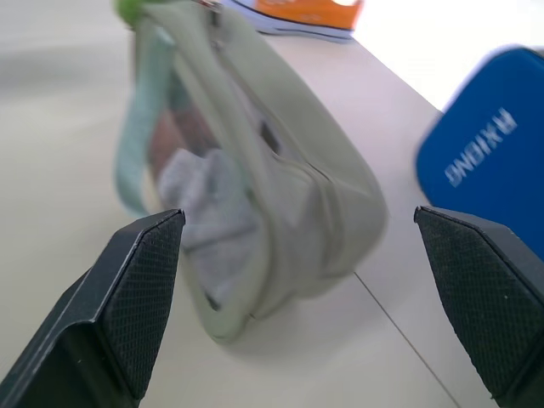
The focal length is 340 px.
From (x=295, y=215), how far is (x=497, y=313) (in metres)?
0.101

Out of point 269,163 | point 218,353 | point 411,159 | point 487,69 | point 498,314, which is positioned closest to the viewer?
point 498,314

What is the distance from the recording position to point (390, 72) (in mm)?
682

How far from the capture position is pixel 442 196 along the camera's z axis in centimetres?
39.4

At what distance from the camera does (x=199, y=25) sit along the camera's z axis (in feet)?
0.570

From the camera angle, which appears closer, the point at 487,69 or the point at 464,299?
the point at 464,299

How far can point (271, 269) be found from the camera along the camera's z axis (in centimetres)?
18.0

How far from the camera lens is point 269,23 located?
58.4 centimetres

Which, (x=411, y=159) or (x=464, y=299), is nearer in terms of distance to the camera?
(x=464, y=299)

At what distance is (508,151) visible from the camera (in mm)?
328

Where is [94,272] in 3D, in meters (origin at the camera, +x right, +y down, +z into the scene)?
(-0.033, 0.013, 0.064)

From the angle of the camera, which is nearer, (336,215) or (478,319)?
(478,319)

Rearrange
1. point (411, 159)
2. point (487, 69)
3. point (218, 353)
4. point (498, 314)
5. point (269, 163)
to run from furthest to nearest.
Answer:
point (411, 159), point (487, 69), point (218, 353), point (269, 163), point (498, 314)

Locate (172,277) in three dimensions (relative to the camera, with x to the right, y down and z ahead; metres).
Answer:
(-0.026, 0.020, 0.091)

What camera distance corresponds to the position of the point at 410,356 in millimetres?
283

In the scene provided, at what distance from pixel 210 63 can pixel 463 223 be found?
14.3cm

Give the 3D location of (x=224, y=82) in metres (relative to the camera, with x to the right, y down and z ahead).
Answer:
(-0.023, -0.064, 0.176)

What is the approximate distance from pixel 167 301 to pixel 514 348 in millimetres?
75

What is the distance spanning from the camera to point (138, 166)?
23.6 cm

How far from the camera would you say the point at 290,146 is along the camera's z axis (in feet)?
0.591

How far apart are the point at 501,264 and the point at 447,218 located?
22 mm

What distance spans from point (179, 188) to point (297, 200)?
114 millimetres

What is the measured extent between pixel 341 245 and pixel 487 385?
0.404ft
